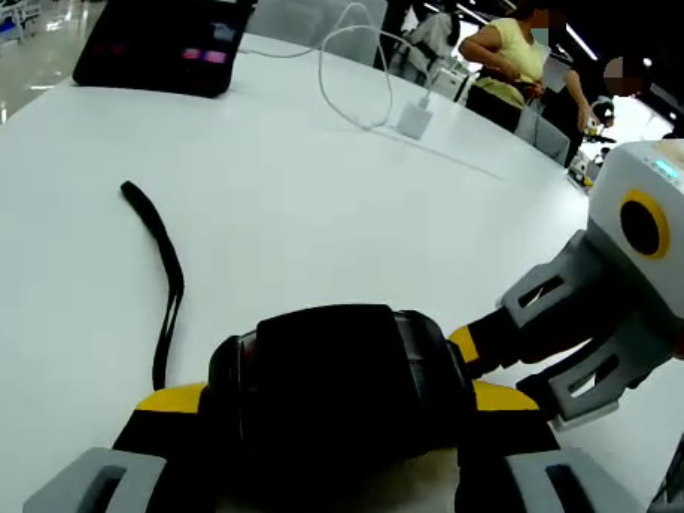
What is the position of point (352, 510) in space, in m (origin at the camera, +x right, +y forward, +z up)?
(0.004, 0.111, -0.119)

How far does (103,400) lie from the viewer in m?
0.10

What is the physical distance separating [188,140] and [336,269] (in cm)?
18.9

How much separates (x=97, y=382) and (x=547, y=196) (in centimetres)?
82.3

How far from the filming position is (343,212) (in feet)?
0.87

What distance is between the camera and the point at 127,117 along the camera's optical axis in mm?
251

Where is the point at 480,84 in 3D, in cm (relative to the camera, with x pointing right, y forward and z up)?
(66.1, 123.2, 81.3)

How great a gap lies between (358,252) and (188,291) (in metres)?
0.12

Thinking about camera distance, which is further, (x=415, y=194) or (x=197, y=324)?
(x=415, y=194)

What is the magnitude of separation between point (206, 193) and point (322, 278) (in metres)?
0.11

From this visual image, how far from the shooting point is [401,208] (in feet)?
1.00

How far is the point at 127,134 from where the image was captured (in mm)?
232

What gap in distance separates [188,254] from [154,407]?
0.389 ft

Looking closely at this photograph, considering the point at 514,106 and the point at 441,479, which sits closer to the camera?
the point at 441,479

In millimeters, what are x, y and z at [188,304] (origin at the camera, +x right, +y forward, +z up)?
(-84, 157, -27)

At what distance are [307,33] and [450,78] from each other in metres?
2.46

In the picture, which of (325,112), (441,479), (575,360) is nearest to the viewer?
(575,360)

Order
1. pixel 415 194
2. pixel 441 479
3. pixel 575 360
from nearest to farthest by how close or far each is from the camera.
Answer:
pixel 575 360 → pixel 441 479 → pixel 415 194

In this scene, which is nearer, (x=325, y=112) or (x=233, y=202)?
(x=233, y=202)

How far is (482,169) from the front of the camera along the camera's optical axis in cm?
51.9

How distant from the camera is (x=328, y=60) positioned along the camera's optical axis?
0.74m

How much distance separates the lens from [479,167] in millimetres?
519

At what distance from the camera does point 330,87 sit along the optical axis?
538 millimetres
